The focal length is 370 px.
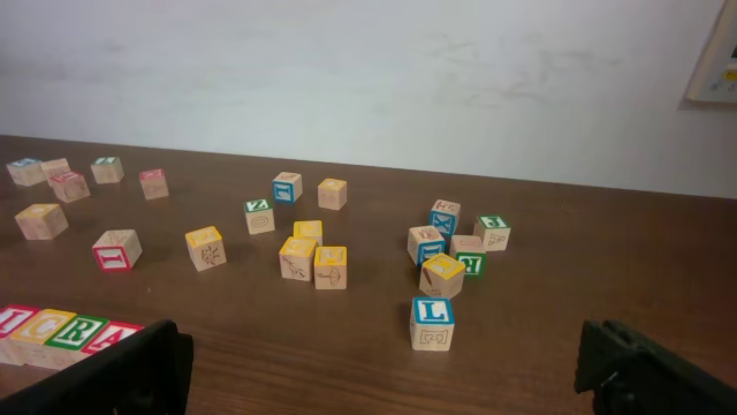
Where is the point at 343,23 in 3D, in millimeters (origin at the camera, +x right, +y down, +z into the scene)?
(-31, -265, 541)

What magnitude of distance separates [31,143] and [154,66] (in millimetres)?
316

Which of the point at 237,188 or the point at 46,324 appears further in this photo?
the point at 237,188

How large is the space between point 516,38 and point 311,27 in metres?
0.292

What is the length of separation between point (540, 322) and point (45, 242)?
1.758ft

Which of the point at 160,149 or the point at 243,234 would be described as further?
the point at 160,149

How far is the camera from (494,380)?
28.2 cm

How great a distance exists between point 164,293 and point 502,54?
1.691 feet

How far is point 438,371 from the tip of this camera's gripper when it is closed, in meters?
0.222

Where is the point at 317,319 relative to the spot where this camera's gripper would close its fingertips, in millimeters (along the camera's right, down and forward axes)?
(-43, 66, 239)

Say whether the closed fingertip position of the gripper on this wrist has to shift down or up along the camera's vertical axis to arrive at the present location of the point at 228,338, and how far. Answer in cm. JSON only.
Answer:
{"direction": "down", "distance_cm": 7.6}

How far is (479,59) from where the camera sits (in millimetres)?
532

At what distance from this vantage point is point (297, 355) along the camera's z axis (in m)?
0.299

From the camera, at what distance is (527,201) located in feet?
1.776

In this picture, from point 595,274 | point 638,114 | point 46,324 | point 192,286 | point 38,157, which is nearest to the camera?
point 46,324

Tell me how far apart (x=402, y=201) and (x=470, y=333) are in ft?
0.801

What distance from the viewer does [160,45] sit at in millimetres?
604

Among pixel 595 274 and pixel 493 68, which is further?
pixel 493 68

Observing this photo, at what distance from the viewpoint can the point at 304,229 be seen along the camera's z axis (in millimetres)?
405

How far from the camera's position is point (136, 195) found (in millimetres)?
531

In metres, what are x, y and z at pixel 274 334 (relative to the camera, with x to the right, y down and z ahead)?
(-0.077, 0.109, 0.316)

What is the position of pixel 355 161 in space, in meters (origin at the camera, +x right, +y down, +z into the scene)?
(-0.017, -0.076, 0.643)

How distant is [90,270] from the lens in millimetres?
383

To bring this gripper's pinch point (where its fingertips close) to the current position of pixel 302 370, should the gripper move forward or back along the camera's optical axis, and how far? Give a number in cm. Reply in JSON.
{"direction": "forward", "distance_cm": 19.2}

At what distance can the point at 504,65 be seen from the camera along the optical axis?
1.735 feet

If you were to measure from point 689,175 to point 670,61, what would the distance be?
0.181 metres

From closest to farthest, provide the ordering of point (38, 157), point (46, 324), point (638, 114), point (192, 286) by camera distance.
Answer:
point (46, 324) → point (192, 286) → point (638, 114) → point (38, 157)
